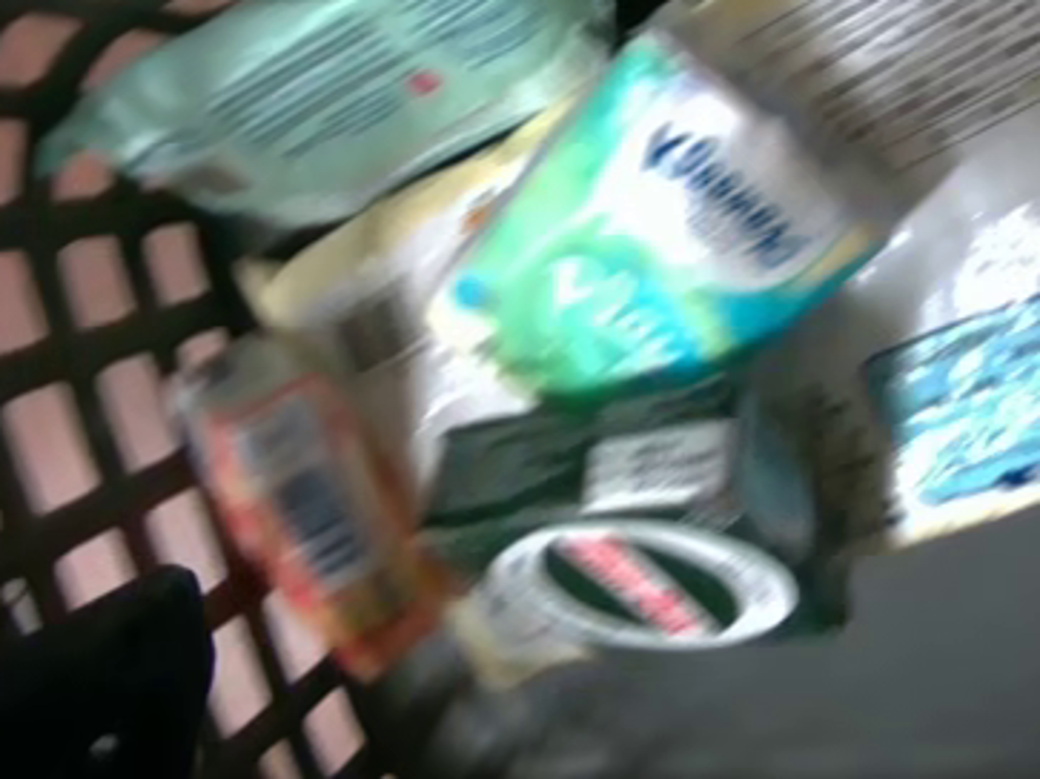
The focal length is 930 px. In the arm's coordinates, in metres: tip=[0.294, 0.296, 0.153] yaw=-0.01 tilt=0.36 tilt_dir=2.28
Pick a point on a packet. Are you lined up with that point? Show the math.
Packet: pixel (419, 38)
Where the gripper would land: (735, 423)
Offset right in the picture ≈ -0.064 m
Offset up in the picture ≈ 0.065 m
Picture right, in the arm's axes = (cos(yaw), sin(yaw)) = (cos(-0.01), sin(-0.01)) = (1.000, -0.010)
Picture up, in the arm's axes = (-sin(yaw), cos(yaw)) = (0.010, 1.000)
Move = offset right × picture right + offset up × picture up = -0.064 × (1.000, -0.010) + 0.065 × (0.010, 1.000) = (-0.063, 0.066) m
New position = tip + move = (0.294, 0.296) + (-0.063, 0.066) = (0.231, 0.362) m
Length of the move = √((-0.063)² + 0.066²) = 0.091 m
Lined up (within 0.02 m)? 0.091 ≥ 0.02, so no
